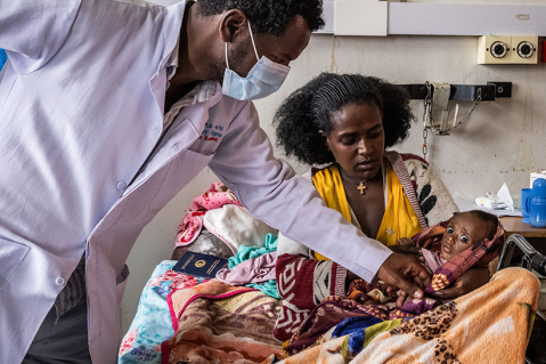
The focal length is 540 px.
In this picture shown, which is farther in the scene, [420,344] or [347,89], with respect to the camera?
[347,89]

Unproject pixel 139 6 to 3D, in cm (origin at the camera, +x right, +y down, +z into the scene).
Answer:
(-35, -47, 147)

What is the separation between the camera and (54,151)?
139 centimetres

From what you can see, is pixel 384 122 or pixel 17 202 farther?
pixel 384 122

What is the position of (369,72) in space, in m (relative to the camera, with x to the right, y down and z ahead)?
(0.59, -0.66, 3.24)

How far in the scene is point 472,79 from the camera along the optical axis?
127 inches

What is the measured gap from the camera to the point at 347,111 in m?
2.18

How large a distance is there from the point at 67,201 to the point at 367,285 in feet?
3.33

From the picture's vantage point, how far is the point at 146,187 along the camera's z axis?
4.85 feet

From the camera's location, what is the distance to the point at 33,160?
4.49ft

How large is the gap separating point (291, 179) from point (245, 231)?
109cm

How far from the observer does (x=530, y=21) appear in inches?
124

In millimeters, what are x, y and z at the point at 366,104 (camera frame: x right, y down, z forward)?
(378, -313, 2170)

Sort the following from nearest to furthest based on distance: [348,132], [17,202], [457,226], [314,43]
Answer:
[17,202] < [457,226] < [348,132] < [314,43]

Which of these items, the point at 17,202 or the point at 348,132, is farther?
the point at 348,132

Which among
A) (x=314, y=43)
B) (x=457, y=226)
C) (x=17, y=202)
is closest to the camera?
(x=17, y=202)

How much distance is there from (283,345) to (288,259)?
318 mm

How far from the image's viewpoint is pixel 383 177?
230cm

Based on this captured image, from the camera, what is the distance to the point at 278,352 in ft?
6.16

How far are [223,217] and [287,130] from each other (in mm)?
663

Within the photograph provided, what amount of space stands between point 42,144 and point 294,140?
4.33 ft

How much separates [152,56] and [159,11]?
0.47ft

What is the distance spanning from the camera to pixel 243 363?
178cm
